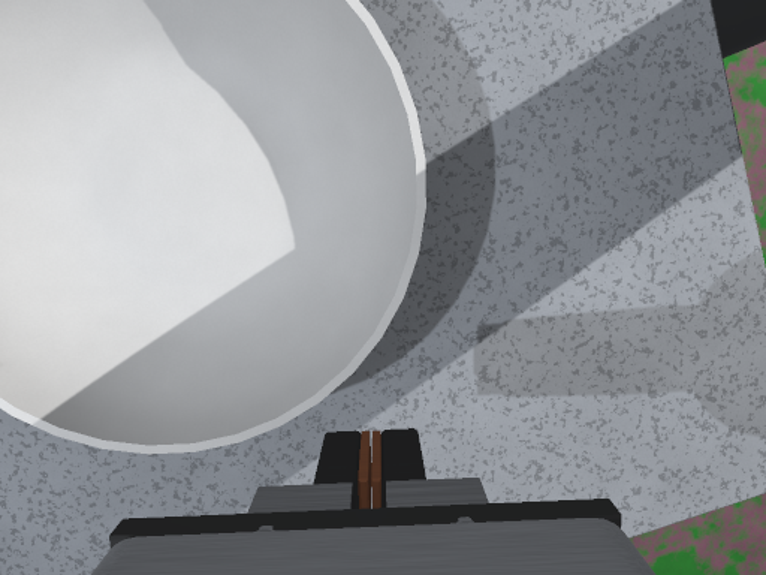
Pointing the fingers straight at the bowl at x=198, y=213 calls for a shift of 6.6 cm left and 6.2 cm up.
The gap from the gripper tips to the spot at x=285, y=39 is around 13.7 cm.
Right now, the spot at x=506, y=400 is 9.7 cm from the gripper tips.
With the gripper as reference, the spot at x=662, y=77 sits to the right.
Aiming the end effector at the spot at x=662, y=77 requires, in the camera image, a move up.
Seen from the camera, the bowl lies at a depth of 20.2 cm.
